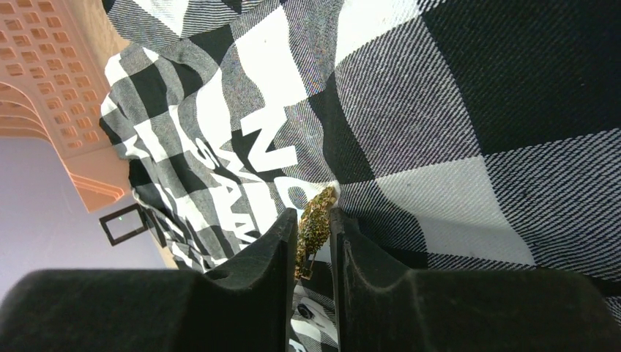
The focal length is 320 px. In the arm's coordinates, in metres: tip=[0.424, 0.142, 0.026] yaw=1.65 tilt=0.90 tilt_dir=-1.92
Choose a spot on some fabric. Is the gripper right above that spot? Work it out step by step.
Fabric: at (434, 104)
Where the gripper would land: (313, 213)
Offset right in the picture ≈ 0.046 m
Offset up in the picture ≈ 0.064 m
Picture right, in the arm's axes = (cos(yaw), sin(yaw)) = (cos(1.65), sin(1.65)) = (-0.079, 0.997)
Picture up, in the arm's axes = (-sin(yaw), cos(yaw)) = (-0.997, -0.079)
Move = offset right · picture right + offset up · picture up = 0.046 · (-0.079, 0.997) + 0.064 · (-0.997, -0.079) = (-0.067, 0.041) m
New position = tip + move = (0.424, 0.142) + (-0.067, 0.041) = (0.357, 0.183) m
Length of the move = √((-0.067)² + 0.041²) = 0.079 m
Lined up (within 0.02 m)? 0.079 ≥ 0.02, so no
